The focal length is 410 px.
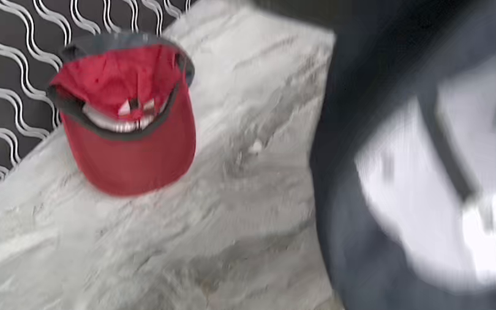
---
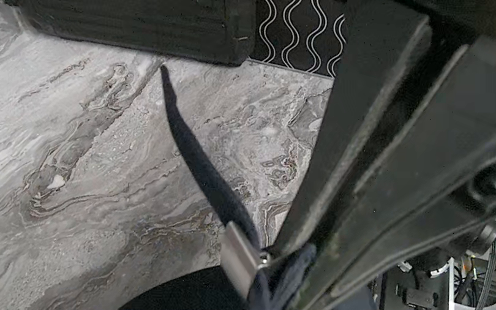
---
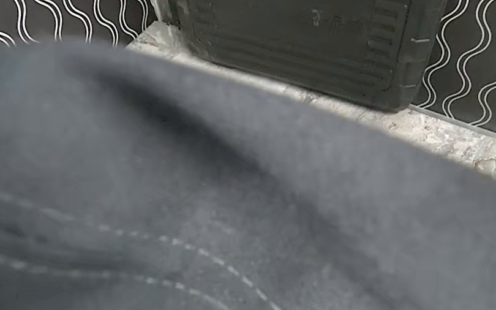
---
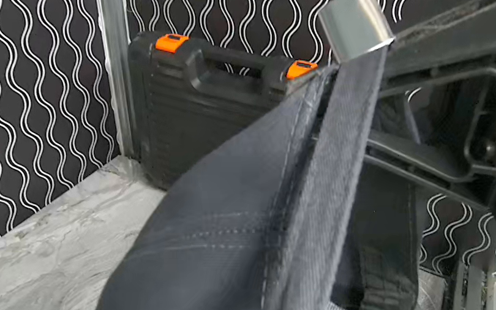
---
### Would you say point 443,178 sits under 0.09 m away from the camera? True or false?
False.

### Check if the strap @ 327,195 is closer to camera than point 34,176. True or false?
True.

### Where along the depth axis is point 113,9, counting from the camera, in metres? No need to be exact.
0.82 m.

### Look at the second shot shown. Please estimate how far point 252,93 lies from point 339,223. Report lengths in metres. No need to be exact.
0.54 m.

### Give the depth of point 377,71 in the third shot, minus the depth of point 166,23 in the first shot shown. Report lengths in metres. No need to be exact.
-0.26 m.

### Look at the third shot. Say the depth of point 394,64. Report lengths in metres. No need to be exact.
0.52 m.

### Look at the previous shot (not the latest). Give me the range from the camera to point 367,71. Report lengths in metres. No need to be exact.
0.55 m.

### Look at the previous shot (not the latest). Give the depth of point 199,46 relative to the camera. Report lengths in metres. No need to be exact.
0.67 m.

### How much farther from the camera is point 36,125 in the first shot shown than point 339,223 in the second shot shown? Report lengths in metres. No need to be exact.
0.56 m.

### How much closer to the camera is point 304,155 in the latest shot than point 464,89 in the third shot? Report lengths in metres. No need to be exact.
0.47 m.

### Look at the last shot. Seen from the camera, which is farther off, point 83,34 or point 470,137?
Point 83,34.

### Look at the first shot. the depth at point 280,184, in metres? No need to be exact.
0.54 m.

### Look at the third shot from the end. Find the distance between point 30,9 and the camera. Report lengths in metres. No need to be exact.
0.68 m.

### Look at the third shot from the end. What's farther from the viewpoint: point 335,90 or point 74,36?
Point 74,36.

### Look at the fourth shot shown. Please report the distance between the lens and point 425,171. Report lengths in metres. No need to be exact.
0.14 m.

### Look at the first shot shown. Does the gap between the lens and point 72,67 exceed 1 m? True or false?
False.

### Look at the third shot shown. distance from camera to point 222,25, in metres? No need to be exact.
0.61 m.

